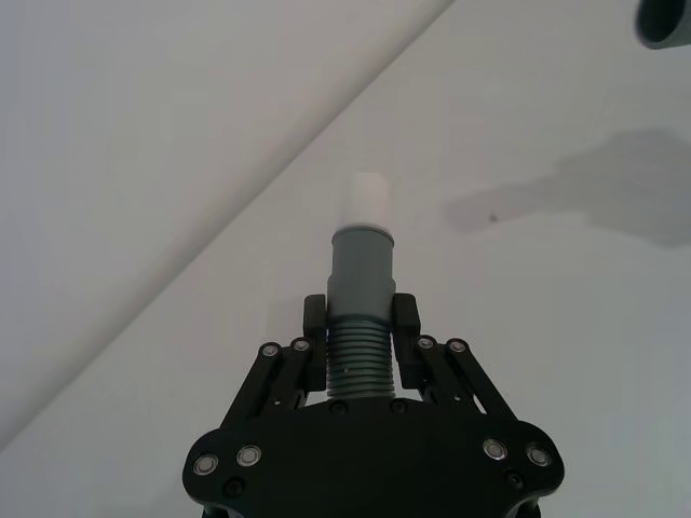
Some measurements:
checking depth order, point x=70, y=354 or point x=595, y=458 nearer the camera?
point x=595, y=458
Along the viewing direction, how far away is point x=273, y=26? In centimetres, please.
30.1 centimetres
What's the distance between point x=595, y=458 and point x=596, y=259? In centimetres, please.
11.3 centimetres
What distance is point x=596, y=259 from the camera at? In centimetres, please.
25.1 centimetres
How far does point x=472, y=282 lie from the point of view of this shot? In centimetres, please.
26.2 centimetres
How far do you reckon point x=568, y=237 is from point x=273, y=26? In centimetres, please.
24.7 centimetres
